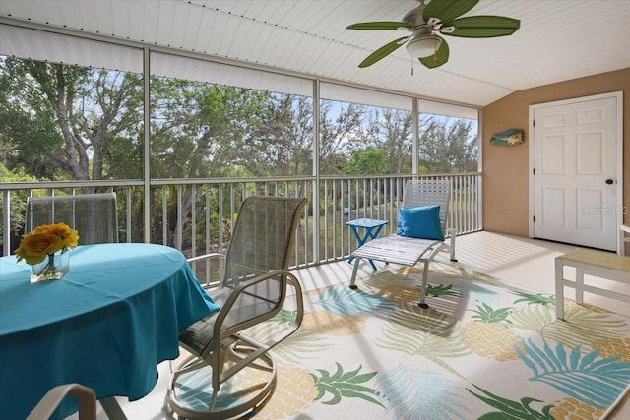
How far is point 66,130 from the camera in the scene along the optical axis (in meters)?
4.00

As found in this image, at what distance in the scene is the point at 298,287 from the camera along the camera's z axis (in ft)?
5.77

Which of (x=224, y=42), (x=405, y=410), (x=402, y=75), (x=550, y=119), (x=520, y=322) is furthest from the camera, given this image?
(x=550, y=119)

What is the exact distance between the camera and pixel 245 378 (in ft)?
6.46

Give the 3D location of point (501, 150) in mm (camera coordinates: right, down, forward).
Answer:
(3416, -1082, 6164)

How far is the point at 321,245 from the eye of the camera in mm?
5285

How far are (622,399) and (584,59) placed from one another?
4284 mm

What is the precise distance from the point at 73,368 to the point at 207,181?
2569mm

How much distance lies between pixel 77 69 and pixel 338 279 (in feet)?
13.2

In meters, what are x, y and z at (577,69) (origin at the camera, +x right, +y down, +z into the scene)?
(3.64, -1.96, 4.68)

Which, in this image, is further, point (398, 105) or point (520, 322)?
point (398, 105)

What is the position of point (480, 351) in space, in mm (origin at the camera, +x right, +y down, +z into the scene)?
(1094, 935, 2221)

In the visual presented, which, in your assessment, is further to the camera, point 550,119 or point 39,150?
point 550,119

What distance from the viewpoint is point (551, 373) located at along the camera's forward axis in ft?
6.46

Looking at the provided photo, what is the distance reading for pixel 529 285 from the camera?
3.47 m

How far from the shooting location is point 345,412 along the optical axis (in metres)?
1.68

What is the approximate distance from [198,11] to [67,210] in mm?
1829

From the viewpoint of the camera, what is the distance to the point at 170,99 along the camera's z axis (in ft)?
16.5

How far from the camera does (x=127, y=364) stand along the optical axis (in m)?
1.08

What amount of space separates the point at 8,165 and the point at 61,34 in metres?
1.75

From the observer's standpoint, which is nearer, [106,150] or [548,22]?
[548,22]

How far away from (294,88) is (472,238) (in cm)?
396

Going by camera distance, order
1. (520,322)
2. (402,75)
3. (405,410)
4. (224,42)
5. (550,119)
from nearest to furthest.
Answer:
(405,410), (520,322), (224,42), (402,75), (550,119)
